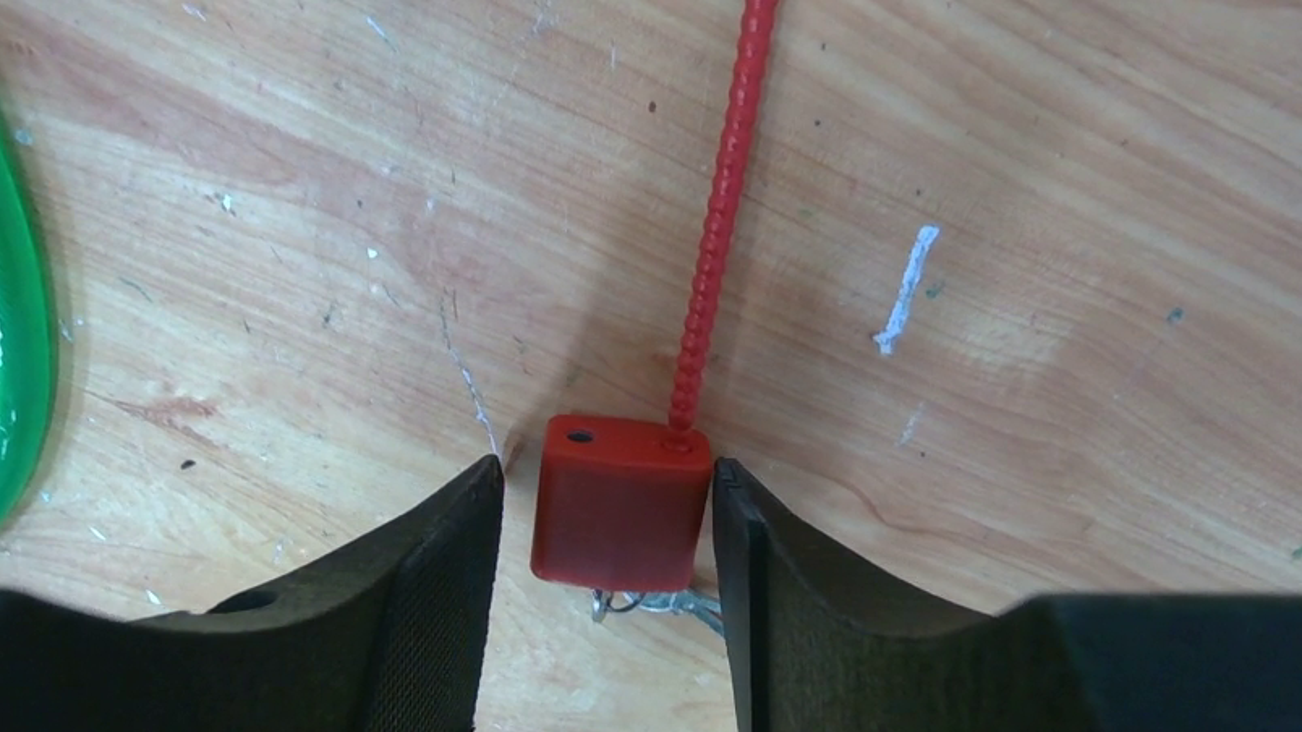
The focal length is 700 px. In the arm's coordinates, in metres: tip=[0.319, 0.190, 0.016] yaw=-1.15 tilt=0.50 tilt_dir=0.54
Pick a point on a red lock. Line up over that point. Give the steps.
Red lock: at (627, 468)
Going straight down, the gripper lands at: (610, 475)
Gap right in the image ≈ 0.005 m
Gap up in the image ≈ 0.009 m
Image right, in the arm's axes = (cos(yaw), sin(yaw)) = (cos(-1.15), sin(-1.15)) = (0.408, -0.913)
Image up, in the arm's axes = (-sin(yaw), cos(yaw)) = (0.913, 0.408)
Move = gap right × image right + gap up × image up = 0.005 × (0.408, -0.913) + 0.009 × (0.913, 0.408) = (0.010, -0.001) m
New position = tip + move = (0.319, 0.190) + (0.010, -0.001) = (0.329, 0.189) m
Length of the move = √(0.010² + (-0.001)²) = 0.010 m
Lined up already (within 0.02 m)? 0.010 < 0.02, so yes
